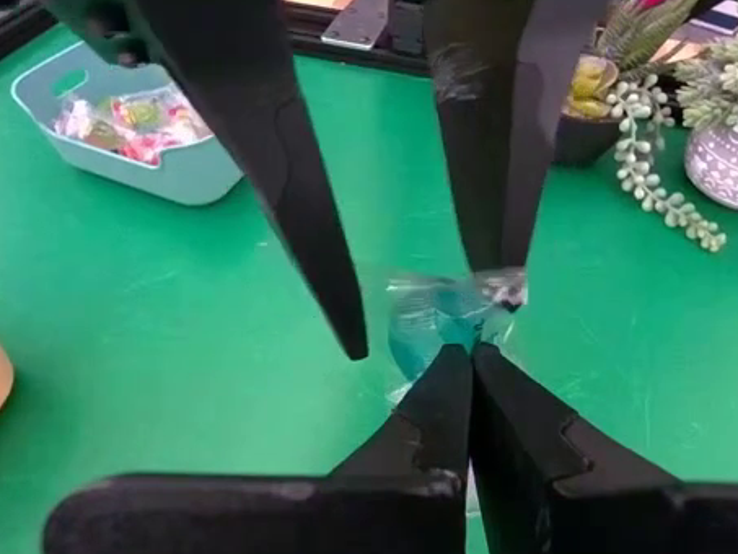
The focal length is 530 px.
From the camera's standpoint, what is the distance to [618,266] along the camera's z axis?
34.2cm

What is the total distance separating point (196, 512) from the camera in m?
0.037

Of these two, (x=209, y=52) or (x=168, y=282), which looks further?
(x=168, y=282)

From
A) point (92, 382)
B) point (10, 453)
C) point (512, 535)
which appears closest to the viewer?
point (512, 535)

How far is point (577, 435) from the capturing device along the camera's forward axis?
0.065 meters

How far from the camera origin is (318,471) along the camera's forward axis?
0.258m

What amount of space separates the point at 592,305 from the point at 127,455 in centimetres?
27.2

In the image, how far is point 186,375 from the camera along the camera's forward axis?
291 millimetres

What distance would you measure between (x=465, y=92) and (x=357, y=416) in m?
0.200

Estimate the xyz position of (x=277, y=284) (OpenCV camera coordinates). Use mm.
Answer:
(-56, 5, 332)

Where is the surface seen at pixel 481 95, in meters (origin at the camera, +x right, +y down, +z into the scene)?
(0.023, -0.037, 0.106)

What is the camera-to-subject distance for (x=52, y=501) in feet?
0.818

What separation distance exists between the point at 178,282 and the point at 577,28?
0.289m

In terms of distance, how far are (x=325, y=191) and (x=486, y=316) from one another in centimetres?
4.4

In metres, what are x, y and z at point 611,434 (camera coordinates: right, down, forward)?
(0.127, 0.083, 0.268)

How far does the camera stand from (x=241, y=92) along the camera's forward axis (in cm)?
8.4

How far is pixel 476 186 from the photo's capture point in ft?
0.371

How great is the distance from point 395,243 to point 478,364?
0.265m

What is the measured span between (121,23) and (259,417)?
22.3 centimetres

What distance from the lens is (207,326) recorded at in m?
0.311

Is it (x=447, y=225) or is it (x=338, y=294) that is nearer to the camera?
(x=338, y=294)

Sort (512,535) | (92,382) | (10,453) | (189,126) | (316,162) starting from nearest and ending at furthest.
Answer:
(512,535) → (316,162) → (10,453) → (92,382) → (189,126)

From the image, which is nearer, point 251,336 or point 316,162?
point 316,162
